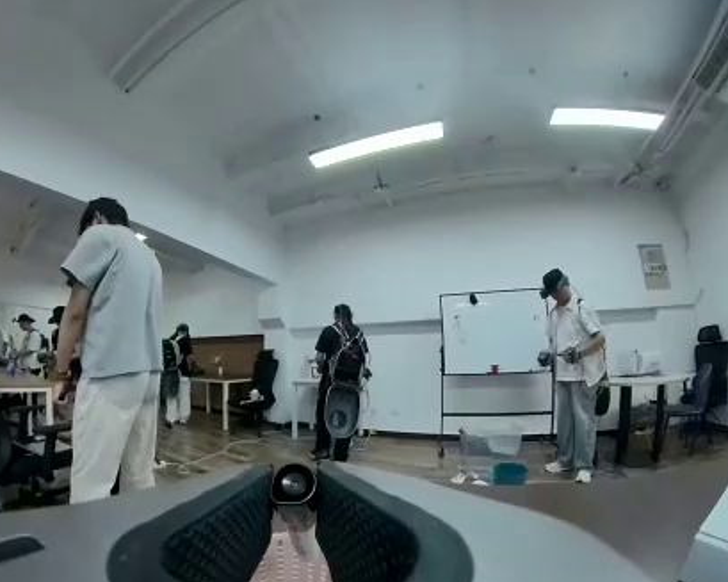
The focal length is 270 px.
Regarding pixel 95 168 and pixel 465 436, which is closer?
pixel 95 168

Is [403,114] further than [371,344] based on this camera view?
No

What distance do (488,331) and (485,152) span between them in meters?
2.055

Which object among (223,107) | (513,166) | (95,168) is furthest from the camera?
(513,166)

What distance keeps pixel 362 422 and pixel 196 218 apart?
3054 millimetres

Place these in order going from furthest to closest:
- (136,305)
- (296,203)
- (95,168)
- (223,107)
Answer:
(296,203) > (223,107) > (95,168) > (136,305)

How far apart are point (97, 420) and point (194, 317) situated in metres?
4.249

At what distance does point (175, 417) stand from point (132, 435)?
3.180 metres

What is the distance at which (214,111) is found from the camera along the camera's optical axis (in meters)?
2.258

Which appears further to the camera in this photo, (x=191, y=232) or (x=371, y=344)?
(x=371, y=344)

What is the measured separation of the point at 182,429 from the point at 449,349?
351.6 centimetres

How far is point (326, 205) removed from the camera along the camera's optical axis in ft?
12.101

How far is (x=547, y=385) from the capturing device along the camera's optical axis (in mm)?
2631

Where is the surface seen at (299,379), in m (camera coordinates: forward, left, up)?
(3.196, 0.787, -1.124)

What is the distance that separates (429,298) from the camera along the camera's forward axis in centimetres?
324.0

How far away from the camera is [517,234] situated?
124.46 inches

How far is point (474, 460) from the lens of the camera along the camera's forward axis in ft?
7.230

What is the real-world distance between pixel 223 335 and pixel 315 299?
68.05 inches

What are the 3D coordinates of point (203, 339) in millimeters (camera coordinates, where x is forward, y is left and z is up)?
(3994, 2717, -781)

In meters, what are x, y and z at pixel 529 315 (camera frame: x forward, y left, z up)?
(2.810, -1.797, -0.223)

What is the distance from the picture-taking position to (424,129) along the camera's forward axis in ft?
7.075

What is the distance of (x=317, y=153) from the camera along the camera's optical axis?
2357mm

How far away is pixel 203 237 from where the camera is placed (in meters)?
2.527
